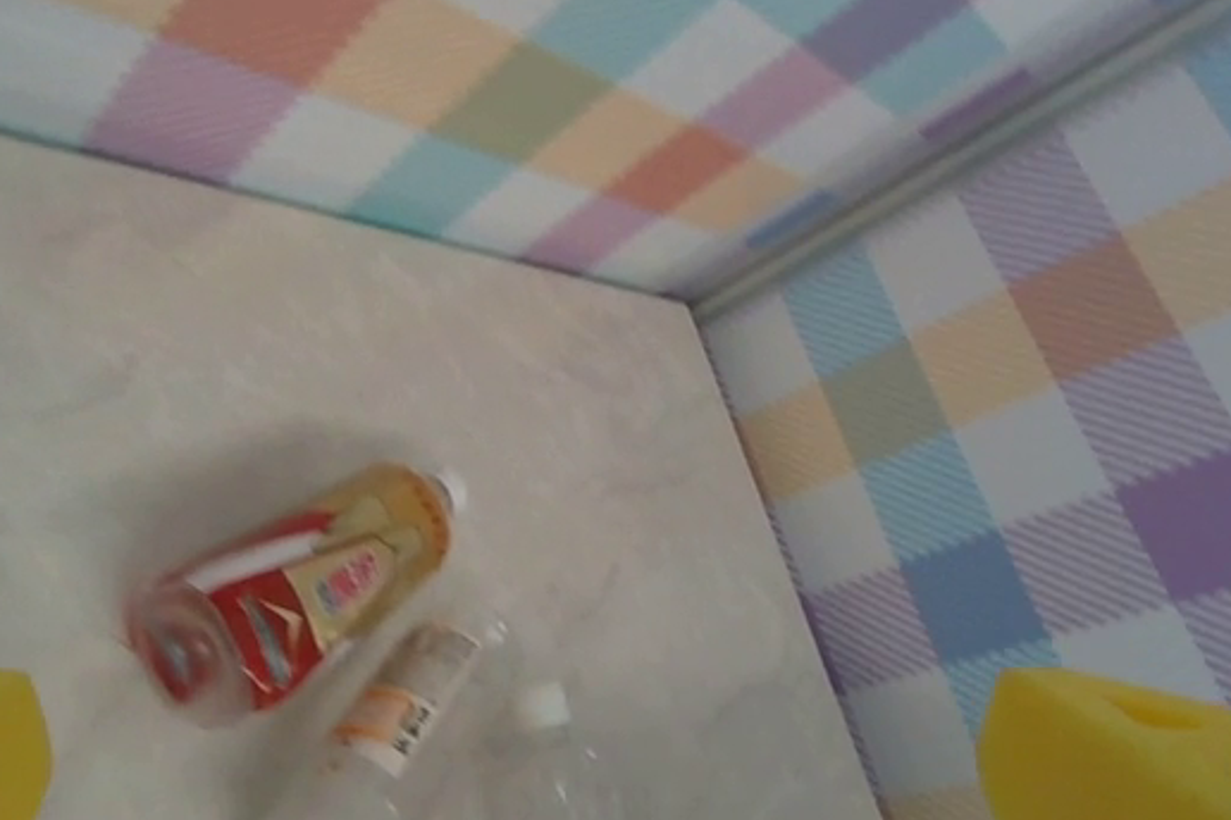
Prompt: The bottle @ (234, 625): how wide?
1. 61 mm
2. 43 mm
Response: 1. 61 mm

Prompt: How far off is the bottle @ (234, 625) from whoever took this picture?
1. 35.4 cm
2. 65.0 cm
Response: 1. 35.4 cm

